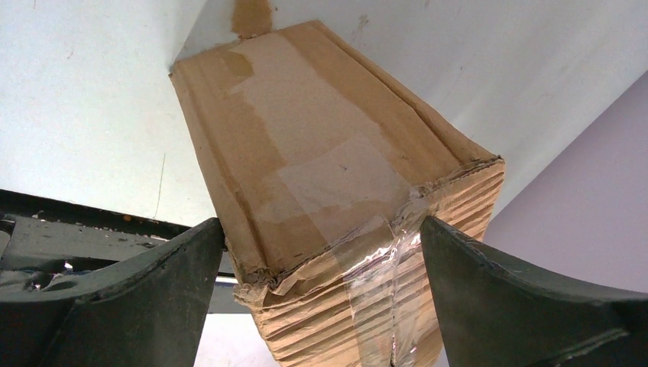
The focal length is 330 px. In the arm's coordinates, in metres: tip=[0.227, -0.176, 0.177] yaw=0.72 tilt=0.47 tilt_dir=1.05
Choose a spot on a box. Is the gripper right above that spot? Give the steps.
Box: pixel (334, 160)
Spot straight below the gripper: (320, 223)
Gap right in the picture: about 0.017 m
Gap up in the picture: about 0.017 m
Picture right, in the arm's axes = (cos(yaw), sin(yaw)) = (cos(0.72), sin(0.72)) = (0.752, 0.659)
Picture up, in the arm's axes = (-sin(yaw), cos(yaw)) = (-0.659, 0.752)
Move = gap right * picture right + gap up * picture up = 0.017 * (0.752, 0.659) + 0.017 * (-0.659, 0.752) = (0.002, 0.024) m
New position = tip + move = (0.227, -0.176) + (0.002, 0.024) = (0.229, -0.152) m
Distance to move = sqrt(0.002^2 + 0.024^2) = 0.024 m
Lined up (within 0.02 m)? 0.024 >= 0.02, so no
